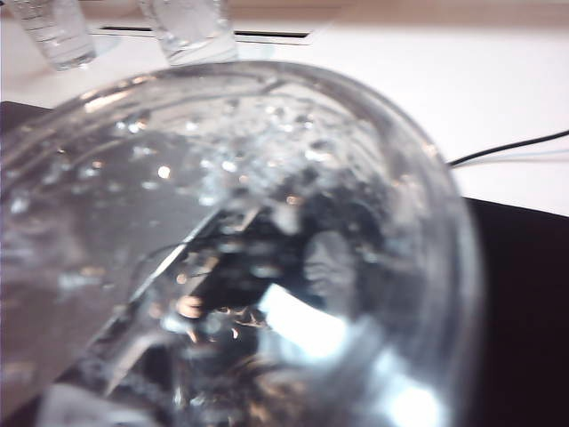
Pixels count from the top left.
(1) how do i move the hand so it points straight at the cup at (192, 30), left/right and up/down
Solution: Jog 8.1 centimetres left and 3.2 centimetres up.
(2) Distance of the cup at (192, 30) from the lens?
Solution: That's 35.0 centimetres.
